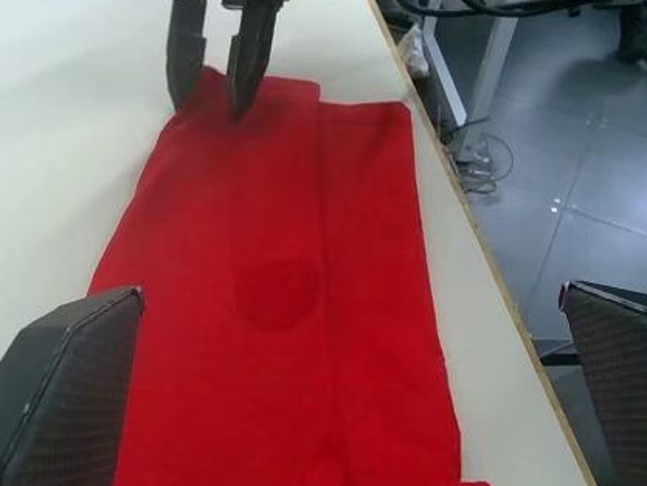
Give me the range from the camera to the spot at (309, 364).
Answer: 9.8 inches
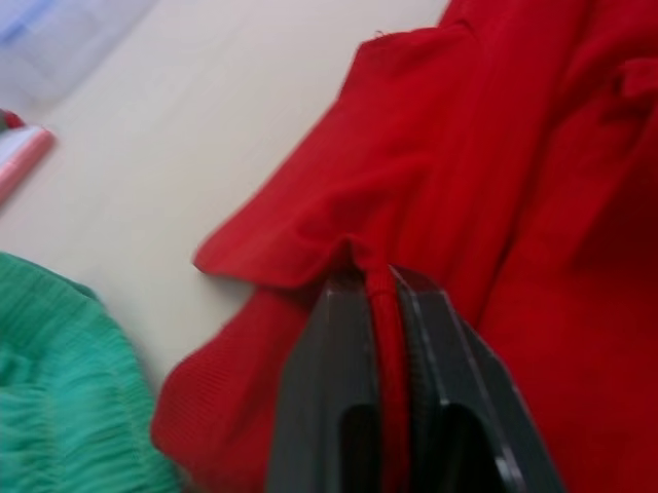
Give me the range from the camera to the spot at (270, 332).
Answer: 3.7 inches
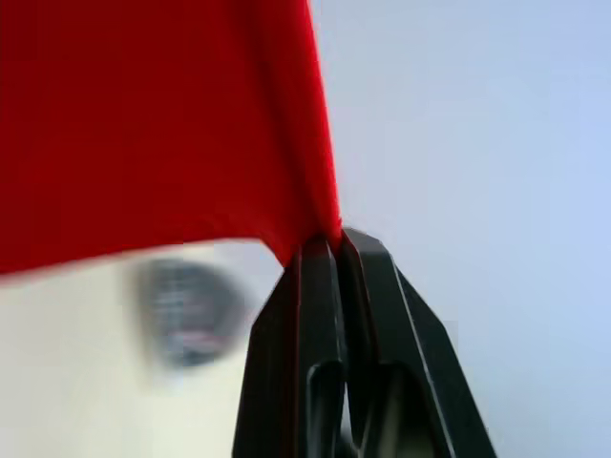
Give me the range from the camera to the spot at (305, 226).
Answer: 3.3 inches
